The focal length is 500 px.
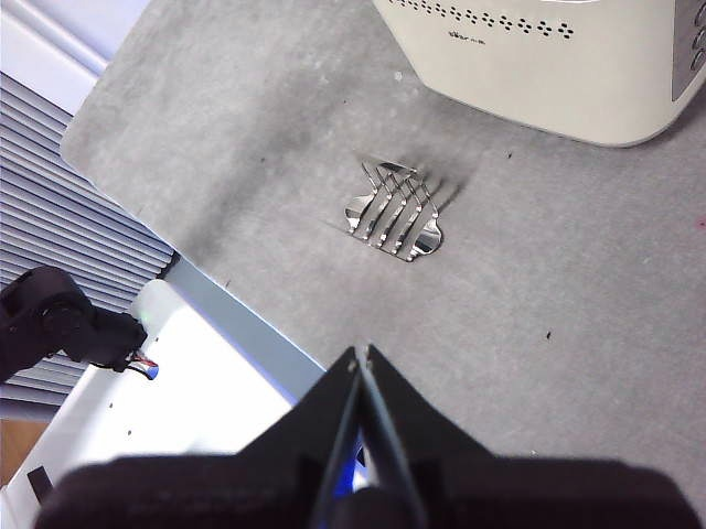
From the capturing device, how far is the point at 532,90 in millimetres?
373

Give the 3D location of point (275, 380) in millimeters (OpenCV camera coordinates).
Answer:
(-86, 118, 496)

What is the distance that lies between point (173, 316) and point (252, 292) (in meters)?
0.11

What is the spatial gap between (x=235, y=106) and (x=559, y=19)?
1.571 feet

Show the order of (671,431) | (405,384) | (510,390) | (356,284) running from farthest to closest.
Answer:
(356,284) → (510,390) → (671,431) → (405,384)

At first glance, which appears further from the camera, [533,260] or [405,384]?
[533,260]

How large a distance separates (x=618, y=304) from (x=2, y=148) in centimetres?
142.9

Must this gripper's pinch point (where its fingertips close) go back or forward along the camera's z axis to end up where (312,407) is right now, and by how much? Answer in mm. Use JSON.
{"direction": "back", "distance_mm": 29}

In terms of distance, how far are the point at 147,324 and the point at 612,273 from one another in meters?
0.51

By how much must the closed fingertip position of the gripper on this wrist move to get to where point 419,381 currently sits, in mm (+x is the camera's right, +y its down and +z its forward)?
(47, 70, 294)

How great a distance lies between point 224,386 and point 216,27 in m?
0.55

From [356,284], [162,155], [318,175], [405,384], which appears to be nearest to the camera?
[405,384]

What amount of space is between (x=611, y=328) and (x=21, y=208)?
1453 millimetres

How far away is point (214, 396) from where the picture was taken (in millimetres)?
517

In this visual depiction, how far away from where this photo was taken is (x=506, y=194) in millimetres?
435

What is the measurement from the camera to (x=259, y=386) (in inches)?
19.53

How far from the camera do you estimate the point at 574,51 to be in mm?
306

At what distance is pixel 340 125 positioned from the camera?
561 mm

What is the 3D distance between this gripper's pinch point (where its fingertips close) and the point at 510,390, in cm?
28.8

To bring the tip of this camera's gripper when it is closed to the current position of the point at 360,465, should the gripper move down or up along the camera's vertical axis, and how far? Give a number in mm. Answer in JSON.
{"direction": "down", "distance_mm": 98}

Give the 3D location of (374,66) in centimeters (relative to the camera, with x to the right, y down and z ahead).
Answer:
(1.4, -22.3, 56.6)

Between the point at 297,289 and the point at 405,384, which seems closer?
the point at 405,384

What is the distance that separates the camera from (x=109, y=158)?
77.7cm

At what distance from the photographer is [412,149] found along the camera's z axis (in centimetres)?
50.1

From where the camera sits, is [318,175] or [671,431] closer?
[671,431]

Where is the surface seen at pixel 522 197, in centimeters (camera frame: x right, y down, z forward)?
(13.7, -5.6, 42.7)

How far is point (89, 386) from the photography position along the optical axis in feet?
2.02
